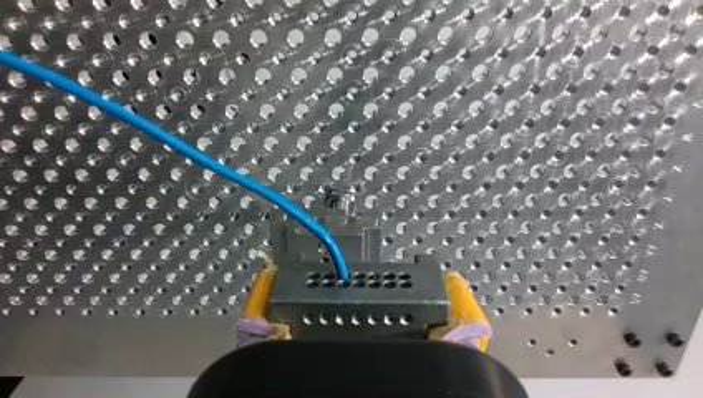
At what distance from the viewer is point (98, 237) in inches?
13.14

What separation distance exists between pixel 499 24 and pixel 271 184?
0.16m

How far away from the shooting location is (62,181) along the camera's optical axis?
314 mm

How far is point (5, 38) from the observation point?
0.892 feet

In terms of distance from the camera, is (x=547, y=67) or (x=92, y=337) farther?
(x=92, y=337)

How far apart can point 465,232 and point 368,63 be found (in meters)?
0.13

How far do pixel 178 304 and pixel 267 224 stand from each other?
0.321 feet

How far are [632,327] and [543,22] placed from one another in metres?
0.23

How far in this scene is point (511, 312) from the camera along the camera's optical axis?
35.6 centimetres

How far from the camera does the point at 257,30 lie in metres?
0.27

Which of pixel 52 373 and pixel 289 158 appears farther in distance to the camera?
pixel 52 373

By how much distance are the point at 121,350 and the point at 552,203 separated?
33.0 centimetres

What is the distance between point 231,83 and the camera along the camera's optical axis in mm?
281

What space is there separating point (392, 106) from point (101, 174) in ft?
0.60

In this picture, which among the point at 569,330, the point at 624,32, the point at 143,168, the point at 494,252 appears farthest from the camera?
the point at 569,330

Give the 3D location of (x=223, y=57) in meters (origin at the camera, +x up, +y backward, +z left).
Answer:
(0.085, -0.273, 0.071)

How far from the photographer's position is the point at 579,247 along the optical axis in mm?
328

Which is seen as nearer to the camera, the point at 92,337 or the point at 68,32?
the point at 68,32

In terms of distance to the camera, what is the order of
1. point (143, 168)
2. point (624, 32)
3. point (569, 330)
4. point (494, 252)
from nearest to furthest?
point (624, 32)
point (143, 168)
point (494, 252)
point (569, 330)

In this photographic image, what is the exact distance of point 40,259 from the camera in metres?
0.34

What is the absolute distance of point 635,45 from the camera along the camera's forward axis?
265 millimetres

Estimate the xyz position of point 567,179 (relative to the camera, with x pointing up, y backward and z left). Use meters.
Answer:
(0.020, -0.304, -0.130)

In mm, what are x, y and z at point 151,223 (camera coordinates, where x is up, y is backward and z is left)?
(-7, -328, 132)
